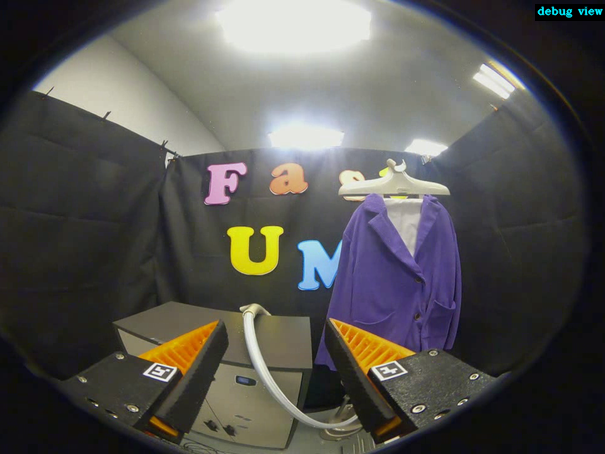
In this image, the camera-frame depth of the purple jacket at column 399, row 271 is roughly 51.5 centimetres.
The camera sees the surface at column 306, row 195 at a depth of 121.9 centimetres.
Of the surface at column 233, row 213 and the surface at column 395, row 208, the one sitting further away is the surface at column 233, row 213.
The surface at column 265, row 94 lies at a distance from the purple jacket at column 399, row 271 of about 263.9 centimetres.
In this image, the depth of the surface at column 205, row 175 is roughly 116.3 centimetres.
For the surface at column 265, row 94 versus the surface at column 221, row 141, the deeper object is the surface at column 221, row 141.
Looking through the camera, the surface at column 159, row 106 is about 124.1 centimetres away.
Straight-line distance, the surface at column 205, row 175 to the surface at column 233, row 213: 34.8 centimetres.
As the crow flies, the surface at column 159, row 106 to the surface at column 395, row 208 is 209.7 centimetres.
